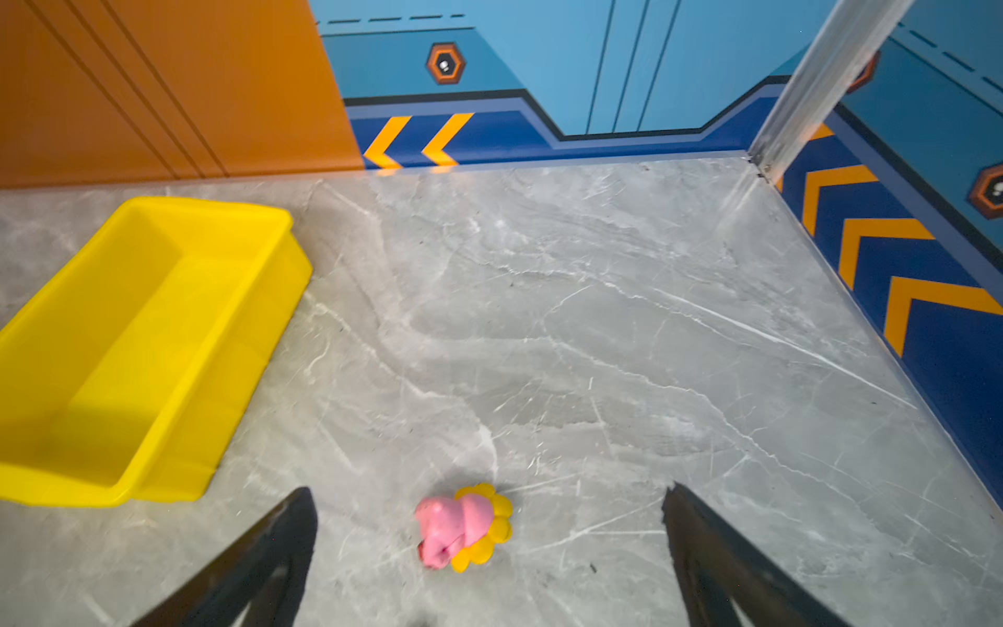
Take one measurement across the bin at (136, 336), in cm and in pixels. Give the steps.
Real span ≈ 27.2 cm
Opposite edges: (156, 196), (156, 501)
Span in the image = 501 - 196 = 305 px
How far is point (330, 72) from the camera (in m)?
0.419
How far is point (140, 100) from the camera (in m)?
0.433
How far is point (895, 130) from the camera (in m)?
0.370
